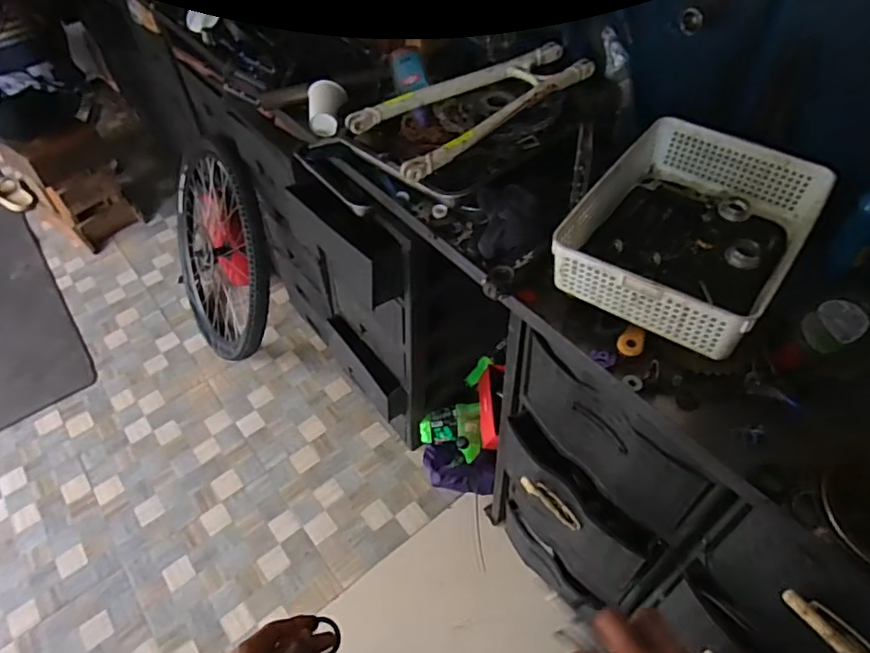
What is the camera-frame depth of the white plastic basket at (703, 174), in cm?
75.5
